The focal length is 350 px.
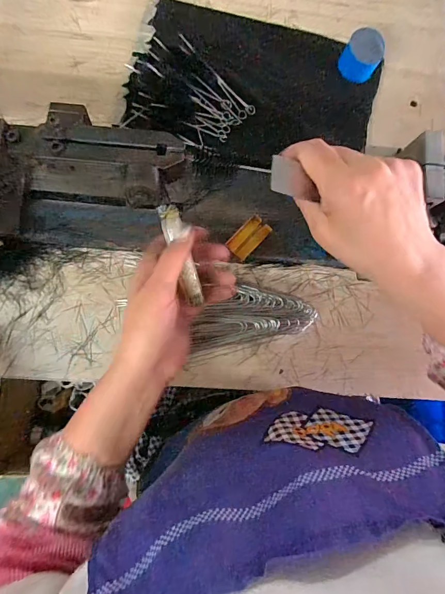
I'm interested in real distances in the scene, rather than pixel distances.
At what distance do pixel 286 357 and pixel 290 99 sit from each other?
34.2 centimetres

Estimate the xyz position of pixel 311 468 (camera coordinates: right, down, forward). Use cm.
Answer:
(5.7, 11.1, 23.0)

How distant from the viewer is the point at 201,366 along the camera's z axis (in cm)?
42.7

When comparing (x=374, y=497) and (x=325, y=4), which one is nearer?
(x=374, y=497)

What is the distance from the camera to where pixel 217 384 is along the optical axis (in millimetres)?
427

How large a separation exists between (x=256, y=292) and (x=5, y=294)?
0.984 ft

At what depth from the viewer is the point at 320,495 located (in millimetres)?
211

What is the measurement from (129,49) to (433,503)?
0.568 m

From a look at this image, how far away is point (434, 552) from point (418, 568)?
0.014 metres

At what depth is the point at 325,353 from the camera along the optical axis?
447 mm

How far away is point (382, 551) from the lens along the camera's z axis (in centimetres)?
17.9

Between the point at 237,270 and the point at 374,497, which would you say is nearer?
the point at 374,497

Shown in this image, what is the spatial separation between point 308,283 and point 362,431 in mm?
222

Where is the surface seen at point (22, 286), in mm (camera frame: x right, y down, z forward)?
(-241, -12, 427)

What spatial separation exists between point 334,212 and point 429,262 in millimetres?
78

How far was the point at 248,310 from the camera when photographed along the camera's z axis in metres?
0.418

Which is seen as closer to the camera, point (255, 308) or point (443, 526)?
point (443, 526)

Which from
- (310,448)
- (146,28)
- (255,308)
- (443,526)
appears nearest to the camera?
(443,526)

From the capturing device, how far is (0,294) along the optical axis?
0.422m

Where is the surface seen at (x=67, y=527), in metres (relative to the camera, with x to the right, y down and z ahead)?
(-0.121, 0.180, 0.278)

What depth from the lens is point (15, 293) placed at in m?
0.425

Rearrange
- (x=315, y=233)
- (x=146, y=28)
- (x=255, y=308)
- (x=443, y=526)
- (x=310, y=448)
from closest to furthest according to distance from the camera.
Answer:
(x=443, y=526) < (x=310, y=448) < (x=315, y=233) < (x=255, y=308) < (x=146, y=28)

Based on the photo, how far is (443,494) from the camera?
20.5cm
